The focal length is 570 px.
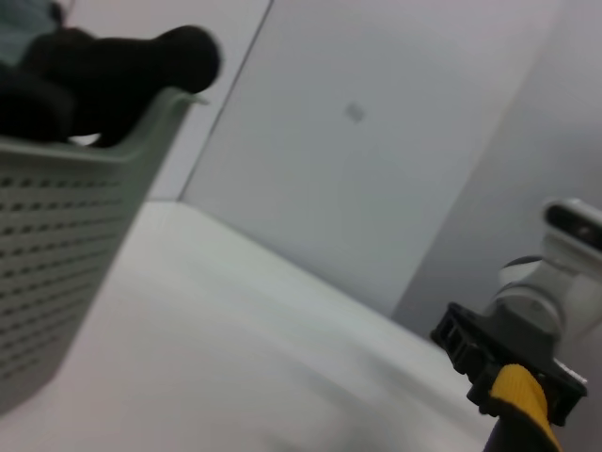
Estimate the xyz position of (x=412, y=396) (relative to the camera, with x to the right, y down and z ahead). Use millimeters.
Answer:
(127, 181, 621)

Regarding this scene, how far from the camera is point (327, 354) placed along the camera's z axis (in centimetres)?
61.2

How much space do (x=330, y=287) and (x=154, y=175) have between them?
2.029 ft

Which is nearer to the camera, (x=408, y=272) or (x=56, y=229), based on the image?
(x=56, y=229)

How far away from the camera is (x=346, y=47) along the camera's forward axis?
87.8 centimetres

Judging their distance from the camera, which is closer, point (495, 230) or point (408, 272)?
point (408, 272)

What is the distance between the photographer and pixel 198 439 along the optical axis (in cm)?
35.7

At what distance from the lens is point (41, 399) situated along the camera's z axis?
31.3 cm

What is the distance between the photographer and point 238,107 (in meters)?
0.912

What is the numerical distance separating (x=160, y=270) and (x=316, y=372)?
0.192 metres

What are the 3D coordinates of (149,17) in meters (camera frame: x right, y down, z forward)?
(-0.158, -0.230, 0.629)

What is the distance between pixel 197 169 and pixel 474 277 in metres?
0.793

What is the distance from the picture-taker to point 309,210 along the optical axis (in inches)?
36.22

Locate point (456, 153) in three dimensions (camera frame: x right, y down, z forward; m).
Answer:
(0.247, -0.114, 0.878)

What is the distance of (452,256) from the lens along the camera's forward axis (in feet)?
4.636

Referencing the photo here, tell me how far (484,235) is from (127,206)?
1.236 metres

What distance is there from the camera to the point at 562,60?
133.0 centimetres

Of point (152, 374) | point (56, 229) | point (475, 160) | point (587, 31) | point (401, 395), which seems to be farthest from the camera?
point (587, 31)

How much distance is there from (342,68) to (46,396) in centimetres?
69.3

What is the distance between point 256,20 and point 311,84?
12.5 cm

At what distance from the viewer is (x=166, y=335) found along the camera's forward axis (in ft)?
1.514

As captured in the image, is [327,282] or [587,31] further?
[587,31]

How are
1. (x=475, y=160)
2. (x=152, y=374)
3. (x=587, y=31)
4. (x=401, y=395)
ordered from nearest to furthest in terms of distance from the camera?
(x=152, y=374)
(x=401, y=395)
(x=475, y=160)
(x=587, y=31)
